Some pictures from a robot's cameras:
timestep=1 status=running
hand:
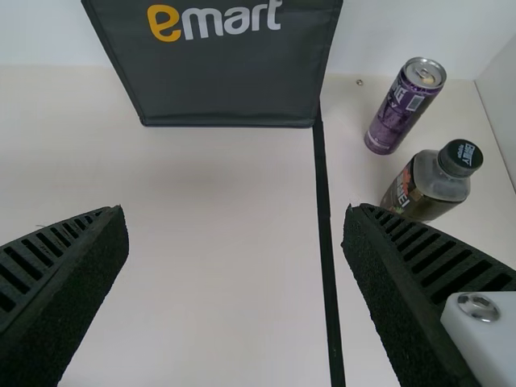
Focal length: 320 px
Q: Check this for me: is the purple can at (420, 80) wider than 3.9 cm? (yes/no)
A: Yes.
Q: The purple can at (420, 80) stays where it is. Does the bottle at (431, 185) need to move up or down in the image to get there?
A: up
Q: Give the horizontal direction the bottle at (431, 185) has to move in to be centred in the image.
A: left
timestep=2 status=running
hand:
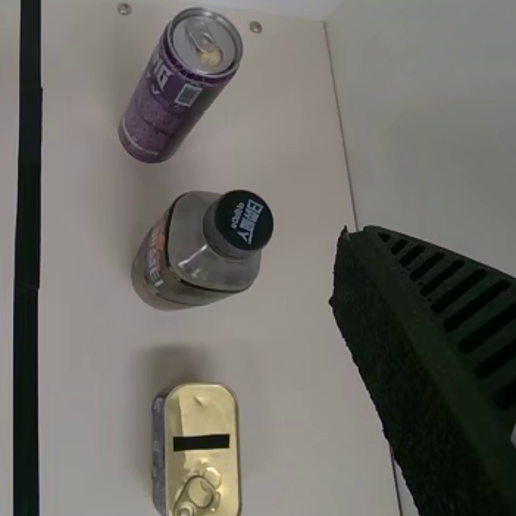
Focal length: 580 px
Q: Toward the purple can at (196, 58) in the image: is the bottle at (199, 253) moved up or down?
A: up
